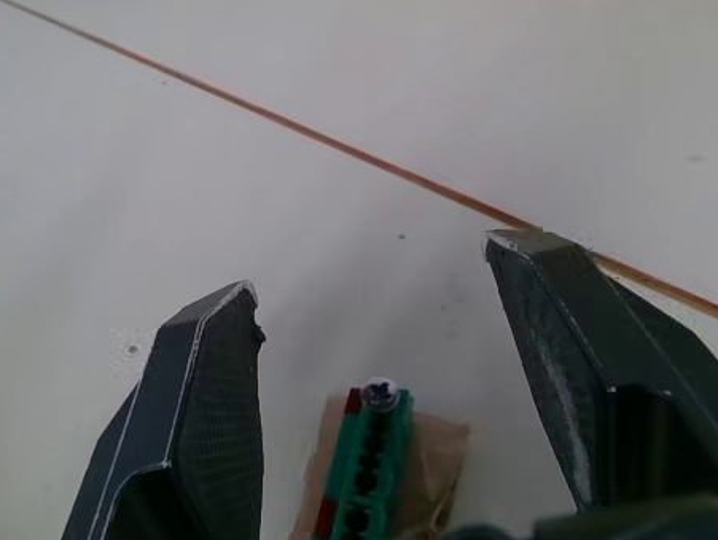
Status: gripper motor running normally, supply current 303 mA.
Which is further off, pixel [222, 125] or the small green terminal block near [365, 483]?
Pixel [222, 125].

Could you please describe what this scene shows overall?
Two dark gripper fingers reach in over a pale, off-white surface. Between them, at the bottom edge, is a narrow green and red object with a screw at its end, lying over a brown patch. A thin brown line runs diagonally across the upper part of the view.

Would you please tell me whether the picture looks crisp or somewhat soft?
It looks somewhat soft, with limited fine detail.

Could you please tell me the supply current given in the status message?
303 mA

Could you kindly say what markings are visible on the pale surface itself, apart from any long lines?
There are a few small dark specks and faint smudges on it.

